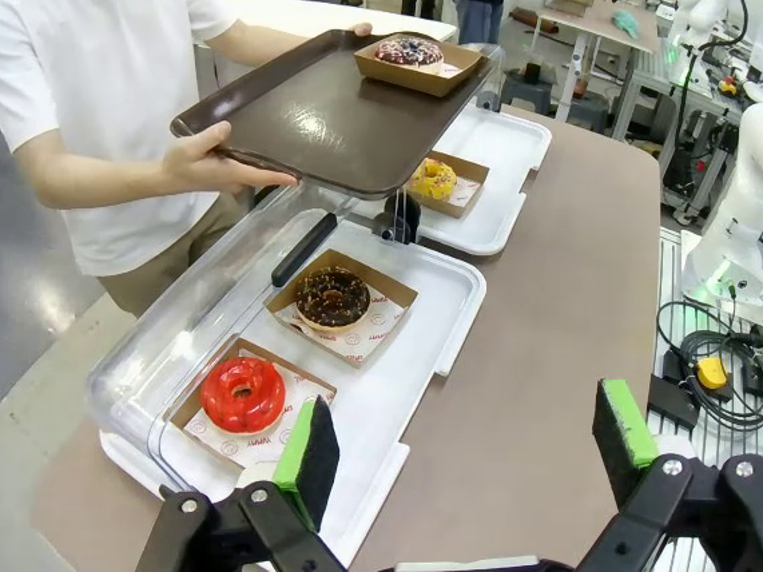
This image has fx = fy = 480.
Prompt: Taking the top-left corner as the origin, which would have the maximum y pixel coordinate, the red donut seen at (242, 394) or the chocolate donut seen at (332, 298)?
Response: the red donut

Prompt: Rejecting the object shown higher in the frame, which of the chocolate donut seen at (332, 298) or the red donut seen at (242, 394) would be chosen?
Response: the red donut

